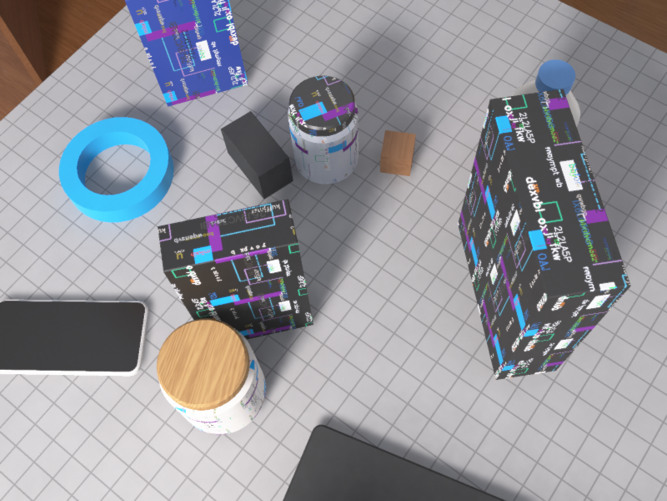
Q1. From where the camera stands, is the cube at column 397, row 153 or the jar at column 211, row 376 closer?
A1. The jar.

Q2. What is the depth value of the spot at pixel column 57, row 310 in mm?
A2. Approx. 701 millimetres.

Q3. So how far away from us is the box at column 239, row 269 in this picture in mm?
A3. Approx. 548 millimetres.

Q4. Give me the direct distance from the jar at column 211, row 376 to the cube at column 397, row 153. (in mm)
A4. Approx. 300 millimetres.

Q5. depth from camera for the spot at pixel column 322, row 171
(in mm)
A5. Approx. 729 millimetres.

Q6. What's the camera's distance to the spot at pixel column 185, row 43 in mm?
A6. Approx. 730 millimetres.

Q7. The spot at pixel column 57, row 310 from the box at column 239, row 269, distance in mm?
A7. Approx. 252 millimetres.

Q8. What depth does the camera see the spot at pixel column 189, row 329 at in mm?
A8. Approx. 591 millimetres.

